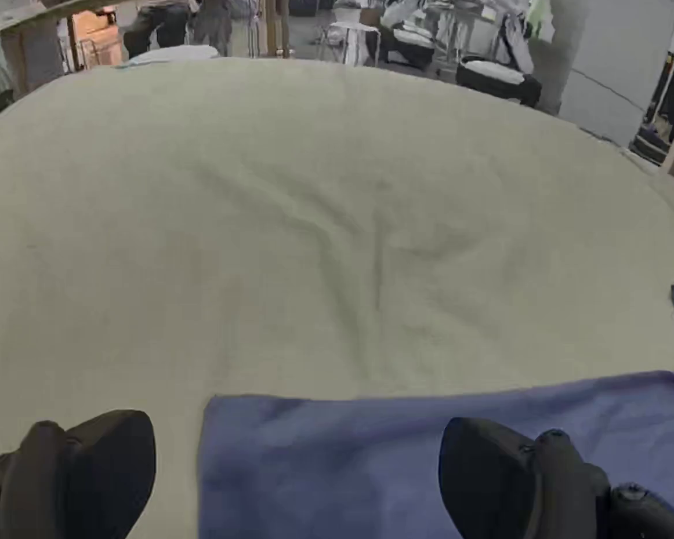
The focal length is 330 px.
**Question:** Camera distance of the point at x=443, y=150? Report lengths in inches.
**Answer:** 14.9

**Question:** Am I right that the point at x=492, y=388 is closer to the camera than the point at x=205, y=36, or not?
**Answer:** Yes.

**Question:** What's the z-distance of the point at x=489, y=261 from the camera? Report lengths in inches.
**Answer:** 9.7

**Question:** Give the 3D distance separating the point at x=420, y=319 and the point at x=205, y=36. Report lengths in inches.
**Answer:** 86.9

**Question:** What's the camera's distance to the point at x=420, y=319? Report lengths in inches.
**Answer:** 7.8

**Question:** What's the camera's distance to the point at x=361, y=363? Report lengths in inches.
**Answer:** 6.8

**Question:** How far is the point at x=62, y=324 from where the picture was taken? Report lengths in inches.
**Answer:** 6.0

